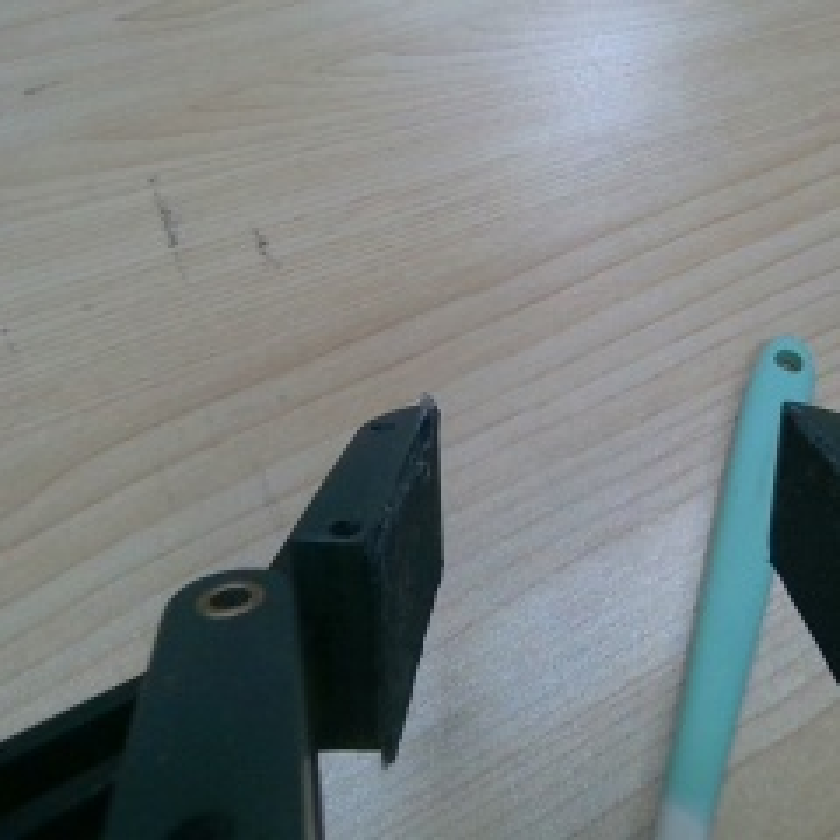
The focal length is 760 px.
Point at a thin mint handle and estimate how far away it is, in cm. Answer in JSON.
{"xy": [736, 579], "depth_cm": 15.6}
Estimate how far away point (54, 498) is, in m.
0.16
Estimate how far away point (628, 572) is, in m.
0.16
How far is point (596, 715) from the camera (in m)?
0.14
